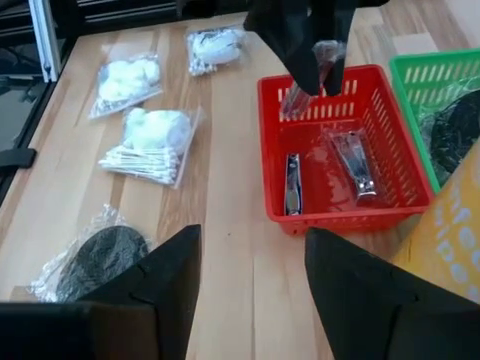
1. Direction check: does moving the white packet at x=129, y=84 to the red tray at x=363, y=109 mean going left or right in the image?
right
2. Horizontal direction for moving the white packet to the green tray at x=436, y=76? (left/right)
right
